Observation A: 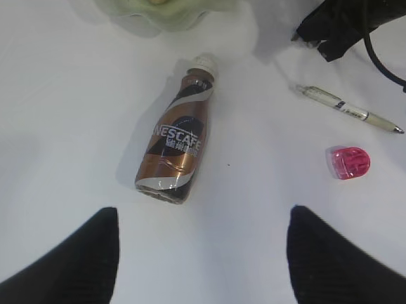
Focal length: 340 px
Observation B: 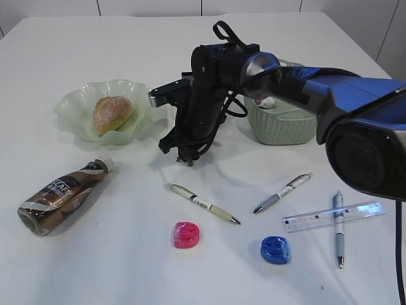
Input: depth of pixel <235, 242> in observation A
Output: approximately 40.0 cm
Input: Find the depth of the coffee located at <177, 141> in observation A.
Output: approximately 34.8 cm
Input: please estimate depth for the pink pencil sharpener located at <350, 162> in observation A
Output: approximately 42.1 cm
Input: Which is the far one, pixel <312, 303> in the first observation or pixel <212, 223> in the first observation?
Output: pixel <212, 223> in the first observation
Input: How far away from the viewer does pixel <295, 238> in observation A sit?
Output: approximately 11.2 cm
